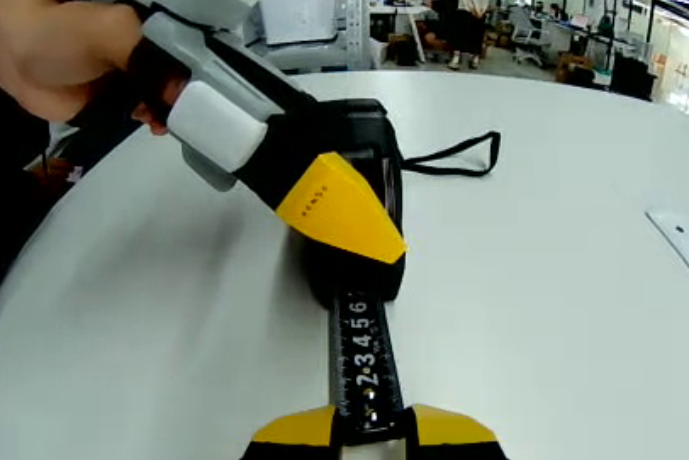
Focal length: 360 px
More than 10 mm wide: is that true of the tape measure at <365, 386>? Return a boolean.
True

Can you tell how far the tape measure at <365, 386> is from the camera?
120 mm

